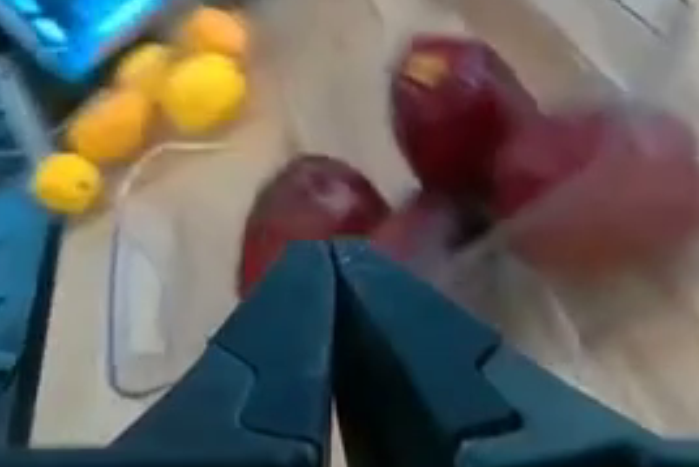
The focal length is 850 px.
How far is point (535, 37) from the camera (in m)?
0.495
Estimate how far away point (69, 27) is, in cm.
83.8
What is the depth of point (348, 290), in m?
0.088
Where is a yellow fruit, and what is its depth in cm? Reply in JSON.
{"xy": [202, 97], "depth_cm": 64.2}
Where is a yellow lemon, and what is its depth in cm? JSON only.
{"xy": [69, 176], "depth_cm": 67.6}
